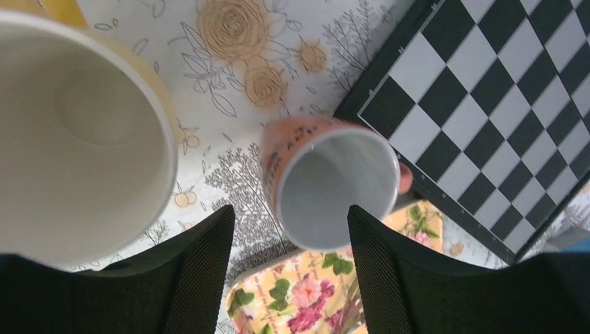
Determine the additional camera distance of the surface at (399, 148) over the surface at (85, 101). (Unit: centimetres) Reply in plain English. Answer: Roughly 6.8 centimeters farther from the camera.
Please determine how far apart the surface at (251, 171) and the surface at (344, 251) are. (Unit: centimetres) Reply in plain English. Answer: Somewhere around 12.0 centimeters.
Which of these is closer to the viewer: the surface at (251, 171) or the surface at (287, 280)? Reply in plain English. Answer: The surface at (251, 171).
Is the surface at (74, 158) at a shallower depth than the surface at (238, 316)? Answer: yes
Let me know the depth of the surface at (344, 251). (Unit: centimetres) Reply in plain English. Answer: Somewhere near 27.7 centimeters.
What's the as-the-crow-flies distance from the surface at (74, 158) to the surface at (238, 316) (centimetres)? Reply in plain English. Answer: Roughly 17.6 centimeters in a straight line.
